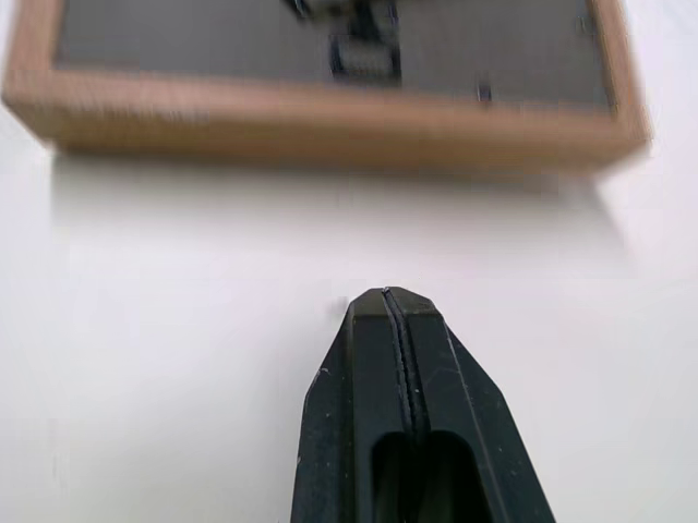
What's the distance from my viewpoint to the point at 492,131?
Roughly 11.6 cm.
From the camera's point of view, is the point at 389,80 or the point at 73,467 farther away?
The point at 389,80.
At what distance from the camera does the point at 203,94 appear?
Roughly 10.4 cm.
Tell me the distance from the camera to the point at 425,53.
Roughly 11.9 cm.
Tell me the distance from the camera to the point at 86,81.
Roughly 10.1 cm.
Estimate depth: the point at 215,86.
Roughly 10.6 cm.
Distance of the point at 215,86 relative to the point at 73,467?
Roughly 9.2 cm.
